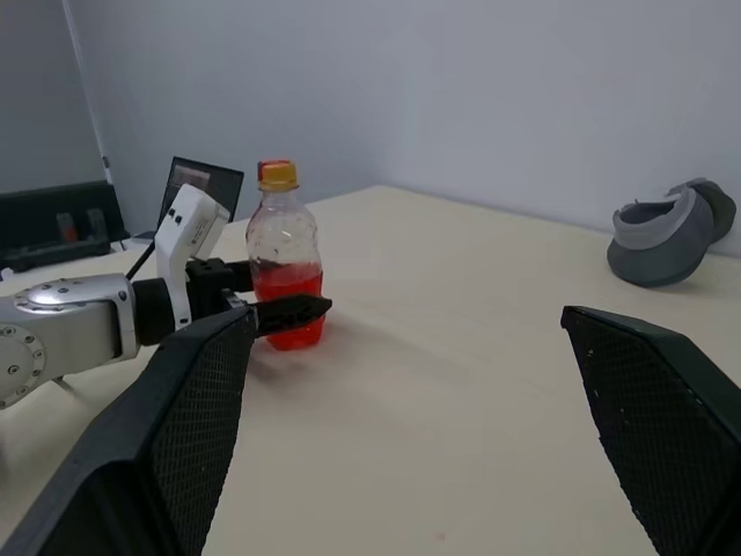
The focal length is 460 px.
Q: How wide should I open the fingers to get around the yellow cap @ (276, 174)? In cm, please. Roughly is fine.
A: roughly 3 cm
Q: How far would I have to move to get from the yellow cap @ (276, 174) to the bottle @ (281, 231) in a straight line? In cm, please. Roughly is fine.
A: My estimate is 4 cm.
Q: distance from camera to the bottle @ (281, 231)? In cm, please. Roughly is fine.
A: The camera is 35 cm from the bottle @ (281, 231).
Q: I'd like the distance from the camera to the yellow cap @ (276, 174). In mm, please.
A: 346 mm, roughly.
